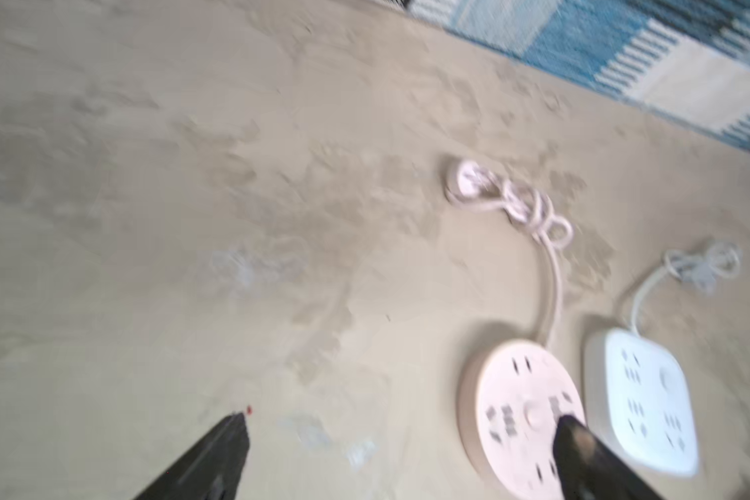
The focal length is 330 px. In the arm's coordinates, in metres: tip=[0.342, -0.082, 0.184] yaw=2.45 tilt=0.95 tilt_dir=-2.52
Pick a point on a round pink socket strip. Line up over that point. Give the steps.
Round pink socket strip: at (521, 412)
Where the gripper would land: (319, 383)
Error right in the image ≈ 0.149 m
Error up in the image ≈ -0.020 m
Image right, in the arm's axes = (cos(yaw), sin(yaw)) = (cos(2.45), sin(2.45)) = (-0.770, 0.638)
Image up, in the arm's axes = (-sin(yaw), cos(yaw)) = (-0.638, -0.770)
Move = error right * image right + error up * image up = 0.149 * (-0.770, 0.638) + (-0.020) * (-0.638, -0.770) = (-0.102, 0.110) m
Target = tip + move = (0.342, -0.082) + (-0.102, 0.110) = (0.240, 0.028) m
Length of the move = sqrt((-0.102)^2 + 0.110^2) = 0.150 m
Lined up already (within 0.02 m)? 0.150 >= 0.02, so no
